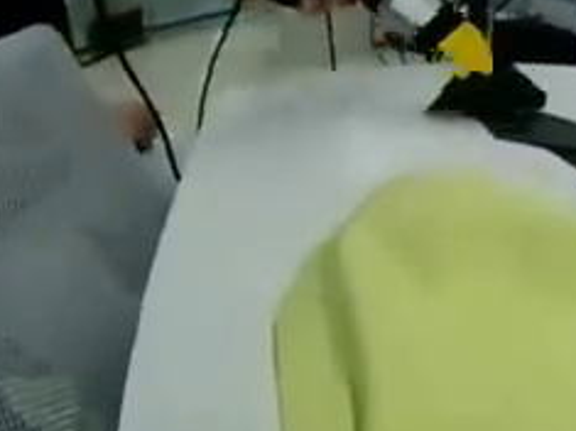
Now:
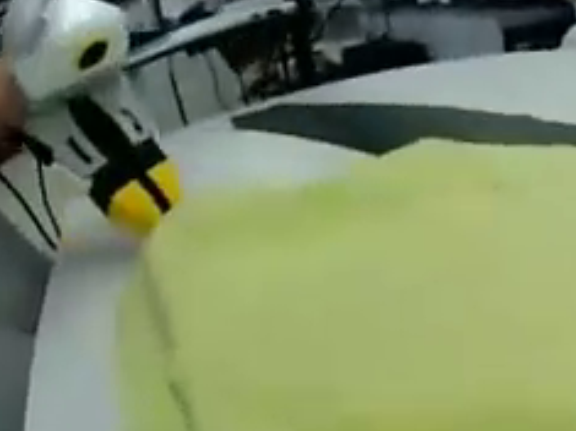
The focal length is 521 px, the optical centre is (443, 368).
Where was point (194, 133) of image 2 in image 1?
[359, 82]
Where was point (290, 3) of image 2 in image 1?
out of view
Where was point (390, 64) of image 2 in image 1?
[540, 48]
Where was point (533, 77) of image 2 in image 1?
out of view
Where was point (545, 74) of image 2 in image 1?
out of view
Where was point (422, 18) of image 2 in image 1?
out of view
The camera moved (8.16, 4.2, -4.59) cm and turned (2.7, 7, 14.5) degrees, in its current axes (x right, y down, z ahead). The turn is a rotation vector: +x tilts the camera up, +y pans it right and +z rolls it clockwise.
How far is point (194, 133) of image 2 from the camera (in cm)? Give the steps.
Same point in image 1: (359, 82)
Lens distortion: too large to triangulate
Estimated depth ≈ 53.7 cm
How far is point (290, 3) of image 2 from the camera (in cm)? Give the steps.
Same point in image 1: out of view, so can't triangulate
Estimated depth ≈ 60.2 cm
